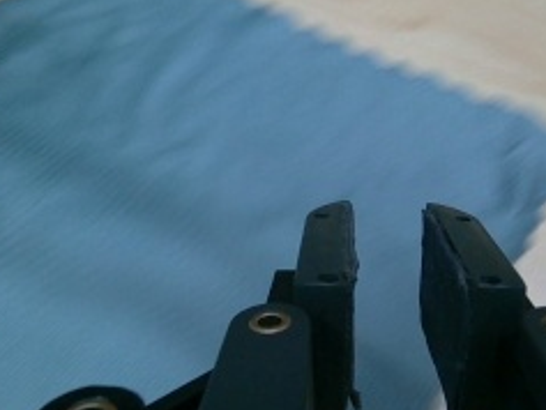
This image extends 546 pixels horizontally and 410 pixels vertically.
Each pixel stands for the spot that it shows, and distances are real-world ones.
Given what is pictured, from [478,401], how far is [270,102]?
0.146m

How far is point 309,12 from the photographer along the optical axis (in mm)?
222

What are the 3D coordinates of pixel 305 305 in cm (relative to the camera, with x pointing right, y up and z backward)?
(0.5, -1.5, -7.6)

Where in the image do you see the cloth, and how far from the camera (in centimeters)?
(93, 185), 18.6 centimeters

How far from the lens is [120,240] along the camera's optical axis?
0.565 feet

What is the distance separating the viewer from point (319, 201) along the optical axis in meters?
0.171

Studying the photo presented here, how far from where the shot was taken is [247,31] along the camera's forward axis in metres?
0.219

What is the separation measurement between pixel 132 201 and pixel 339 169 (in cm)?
7.2

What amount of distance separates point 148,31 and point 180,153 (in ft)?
0.226

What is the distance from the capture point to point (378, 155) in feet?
0.585

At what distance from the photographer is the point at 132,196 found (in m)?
0.181

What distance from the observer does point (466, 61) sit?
0.198m

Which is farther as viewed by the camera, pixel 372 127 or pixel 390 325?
pixel 372 127

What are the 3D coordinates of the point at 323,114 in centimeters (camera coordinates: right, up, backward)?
(2.0, 3.5, -19.1)

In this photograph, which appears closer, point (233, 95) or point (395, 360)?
point (395, 360)

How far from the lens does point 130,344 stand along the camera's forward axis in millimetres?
152

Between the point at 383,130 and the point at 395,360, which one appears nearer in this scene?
the point at 395,360
